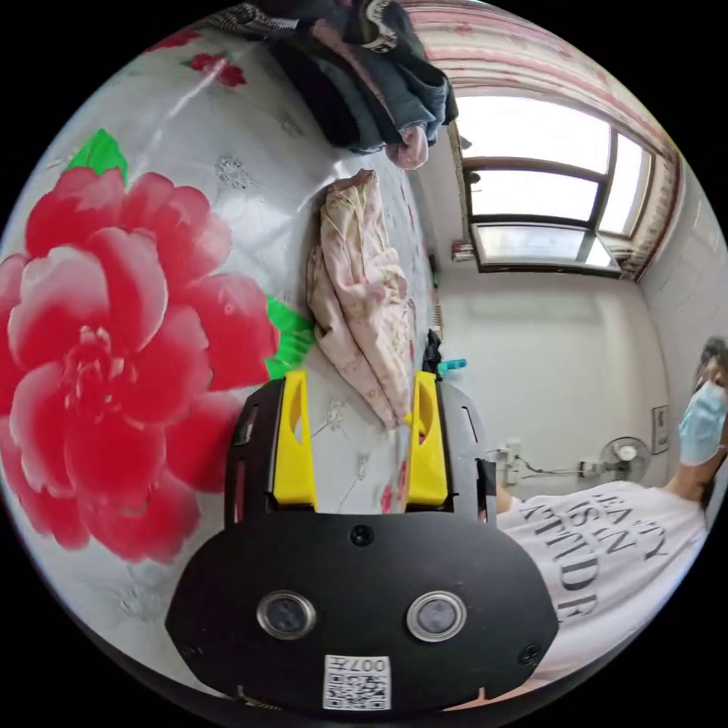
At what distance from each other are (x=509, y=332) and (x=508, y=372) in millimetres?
349

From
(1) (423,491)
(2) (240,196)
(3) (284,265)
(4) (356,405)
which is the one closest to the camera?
(1) (423,491)

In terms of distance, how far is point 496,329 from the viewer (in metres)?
1.586

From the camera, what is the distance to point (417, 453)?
0.246ft

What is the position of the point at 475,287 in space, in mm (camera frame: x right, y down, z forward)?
(1012, -771, 1735)

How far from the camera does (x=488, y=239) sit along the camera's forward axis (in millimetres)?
1523

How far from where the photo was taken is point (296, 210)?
151 mm

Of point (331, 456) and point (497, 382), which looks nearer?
point (331, 456)

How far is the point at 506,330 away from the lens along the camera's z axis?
154.8 centimetres

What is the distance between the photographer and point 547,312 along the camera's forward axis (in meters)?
1.422

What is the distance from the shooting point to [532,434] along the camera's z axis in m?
1.271

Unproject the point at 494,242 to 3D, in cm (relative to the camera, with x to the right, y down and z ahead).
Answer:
(116.6, -116.2, 152.1)

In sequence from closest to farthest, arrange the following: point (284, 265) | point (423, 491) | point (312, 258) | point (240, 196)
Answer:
1. point (423, 491)
2. point (240, 196)
3. point (284, 265)
4. point (312, 258)

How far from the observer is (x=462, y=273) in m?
1.810

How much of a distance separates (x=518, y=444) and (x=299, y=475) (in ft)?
5.709

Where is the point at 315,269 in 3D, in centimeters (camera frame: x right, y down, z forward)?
(-4.4, -8.6, 16.8)

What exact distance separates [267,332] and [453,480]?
129mm

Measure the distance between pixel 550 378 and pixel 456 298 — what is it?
1063 millimetres

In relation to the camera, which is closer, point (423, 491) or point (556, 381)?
point (423, 491)

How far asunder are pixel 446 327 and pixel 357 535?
1900mm

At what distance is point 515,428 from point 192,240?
1815 millimetres

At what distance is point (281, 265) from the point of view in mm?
139

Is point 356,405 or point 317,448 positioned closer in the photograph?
point 317,448
